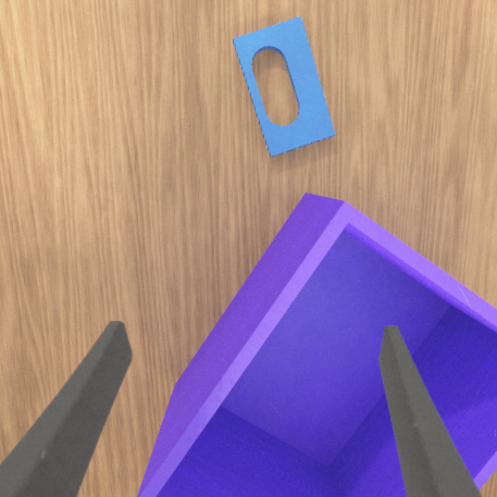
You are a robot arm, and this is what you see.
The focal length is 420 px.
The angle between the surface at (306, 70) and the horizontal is 0 degrees.
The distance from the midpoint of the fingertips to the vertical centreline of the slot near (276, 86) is 5.0 inches.
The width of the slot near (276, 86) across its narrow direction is 1.2 inches.
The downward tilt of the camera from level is 81 degrees.
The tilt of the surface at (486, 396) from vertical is 0 degrees.
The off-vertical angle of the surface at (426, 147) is 90 degrees.
